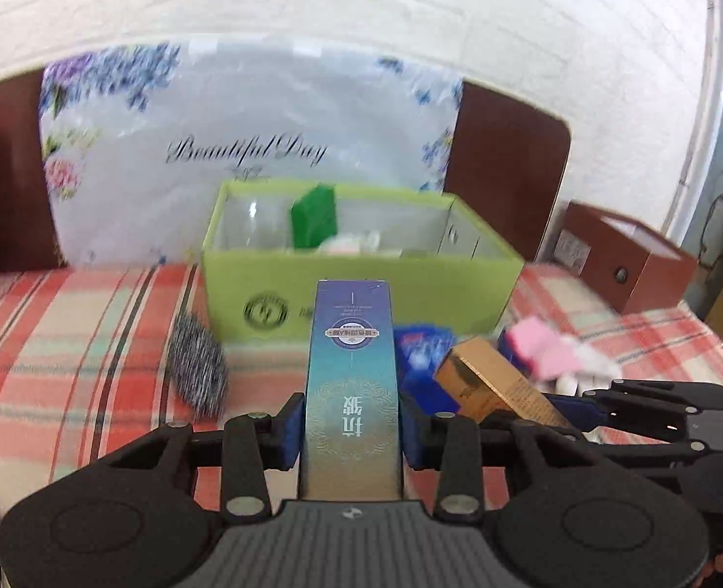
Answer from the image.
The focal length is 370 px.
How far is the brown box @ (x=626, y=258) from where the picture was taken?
430 mm
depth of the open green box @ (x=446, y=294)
313 mm
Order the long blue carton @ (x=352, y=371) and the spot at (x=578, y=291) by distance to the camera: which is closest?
the long blue carton @ (x=352, y=371)
